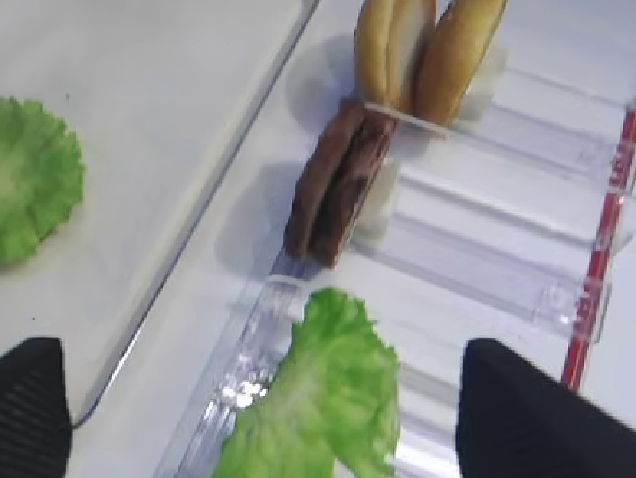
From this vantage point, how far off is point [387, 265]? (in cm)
41.9 cm
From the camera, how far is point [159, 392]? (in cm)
37.5 cm
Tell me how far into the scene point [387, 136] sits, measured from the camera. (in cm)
34.8 cm
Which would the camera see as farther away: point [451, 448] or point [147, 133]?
point [147, 133]
